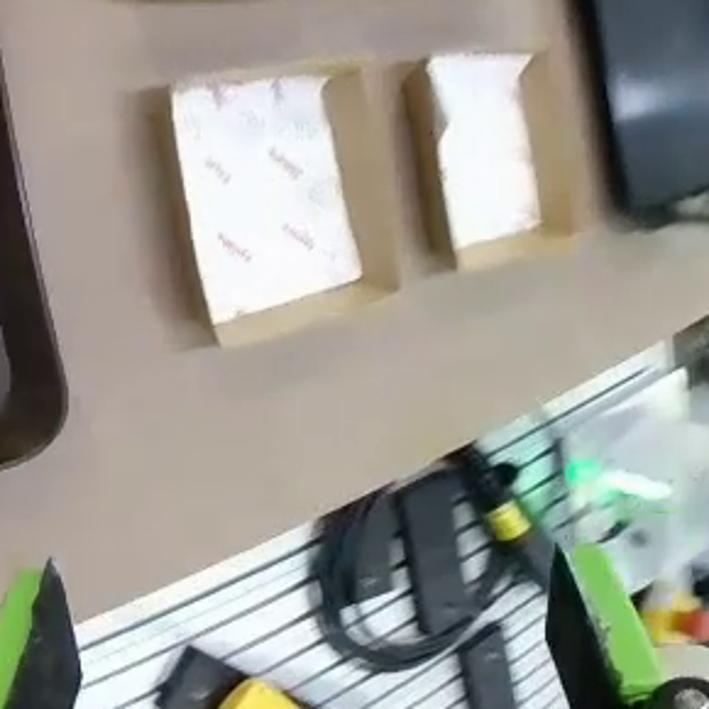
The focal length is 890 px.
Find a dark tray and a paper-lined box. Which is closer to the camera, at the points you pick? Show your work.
Dark tray: at (678, 84), depth: about 77.5 cm
Paper-lined box: at (482, 106), depth: about 61.2 cm
Compare the depths: 61.2 < 77.5
Closer to the camera: paper-lined box
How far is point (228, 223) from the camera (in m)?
0.492
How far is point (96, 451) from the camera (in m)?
0.444
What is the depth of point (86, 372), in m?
0.442
